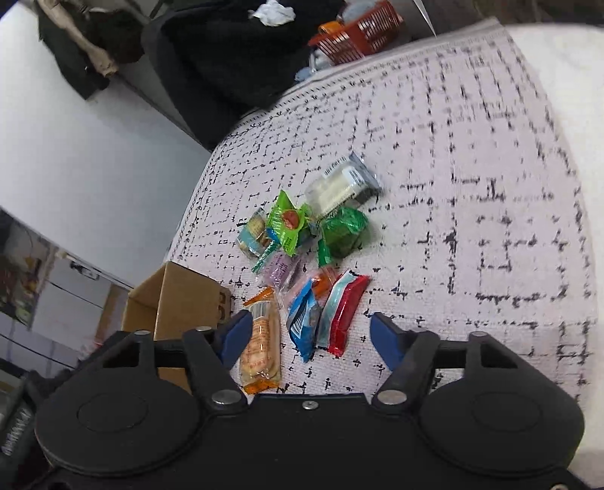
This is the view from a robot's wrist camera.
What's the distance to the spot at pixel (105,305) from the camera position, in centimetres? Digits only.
195.4
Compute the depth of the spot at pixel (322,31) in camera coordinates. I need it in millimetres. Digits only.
437
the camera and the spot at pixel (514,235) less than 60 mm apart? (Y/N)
N.
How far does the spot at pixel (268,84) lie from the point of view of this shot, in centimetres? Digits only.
48.5
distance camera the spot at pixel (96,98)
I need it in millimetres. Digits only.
964
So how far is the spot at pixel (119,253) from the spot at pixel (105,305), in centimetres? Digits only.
127.5
